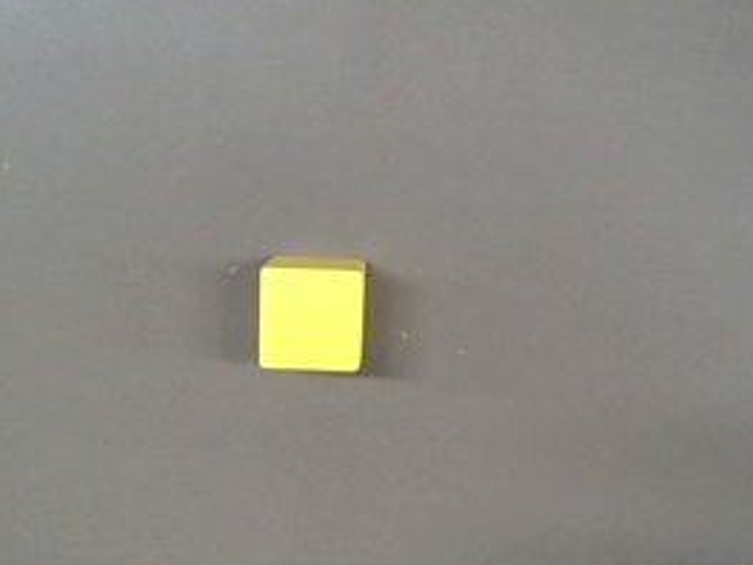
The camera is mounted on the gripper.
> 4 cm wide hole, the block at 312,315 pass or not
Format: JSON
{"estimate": false}
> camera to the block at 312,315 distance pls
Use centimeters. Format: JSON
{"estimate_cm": 55.6}
